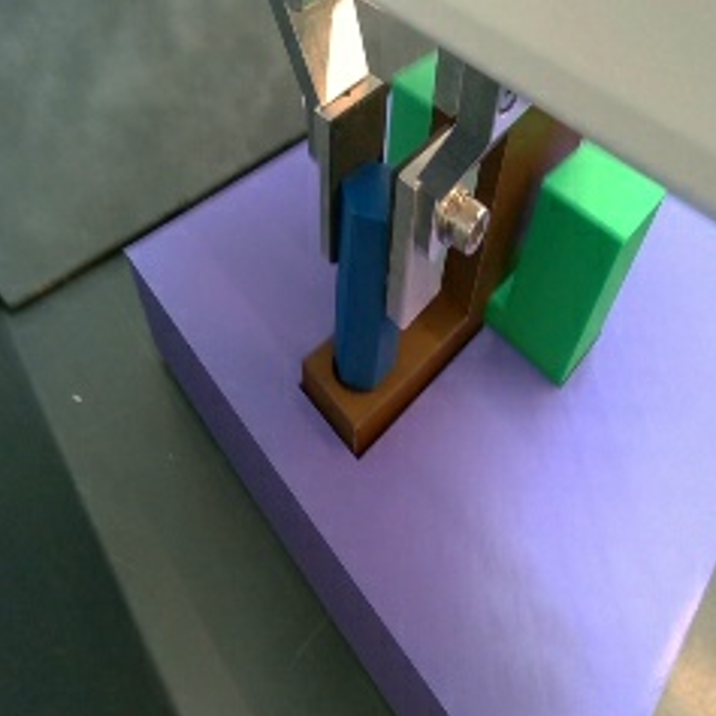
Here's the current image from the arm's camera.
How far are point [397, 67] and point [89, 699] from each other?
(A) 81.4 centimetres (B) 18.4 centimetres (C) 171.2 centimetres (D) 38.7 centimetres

(D) 38.7 centimetres

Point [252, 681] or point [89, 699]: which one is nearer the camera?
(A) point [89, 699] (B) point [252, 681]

(A) point [89, 699]

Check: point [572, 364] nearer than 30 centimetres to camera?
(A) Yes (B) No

(A) Yes

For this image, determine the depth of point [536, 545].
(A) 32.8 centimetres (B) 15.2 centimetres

(B) 15.2 centimetres

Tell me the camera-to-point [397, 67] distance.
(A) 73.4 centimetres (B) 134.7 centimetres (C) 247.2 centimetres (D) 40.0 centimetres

(D) 40.0 centimetres

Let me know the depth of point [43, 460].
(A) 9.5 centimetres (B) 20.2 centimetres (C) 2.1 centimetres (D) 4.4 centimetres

(B) 20.2 centimetres

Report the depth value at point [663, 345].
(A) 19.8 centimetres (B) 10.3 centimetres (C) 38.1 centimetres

(A) 19.8 centimetres

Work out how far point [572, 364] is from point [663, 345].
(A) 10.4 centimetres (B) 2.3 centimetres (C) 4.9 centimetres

(C) 4.9 centimetres

